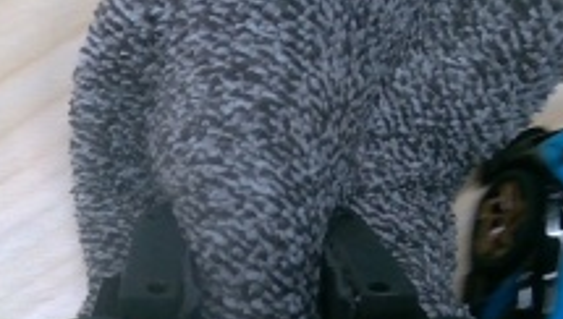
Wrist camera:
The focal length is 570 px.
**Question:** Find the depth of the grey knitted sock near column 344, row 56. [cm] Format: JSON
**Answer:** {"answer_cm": 8.4}

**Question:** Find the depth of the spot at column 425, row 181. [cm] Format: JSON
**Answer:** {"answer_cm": 9.8}

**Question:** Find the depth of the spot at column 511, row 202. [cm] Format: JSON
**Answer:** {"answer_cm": 12.1}

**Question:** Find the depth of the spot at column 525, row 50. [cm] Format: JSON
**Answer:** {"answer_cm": 10.0}

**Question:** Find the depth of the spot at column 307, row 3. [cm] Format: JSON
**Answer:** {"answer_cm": 8.1}

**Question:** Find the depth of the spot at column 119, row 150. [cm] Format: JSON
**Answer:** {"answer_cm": 8.7}

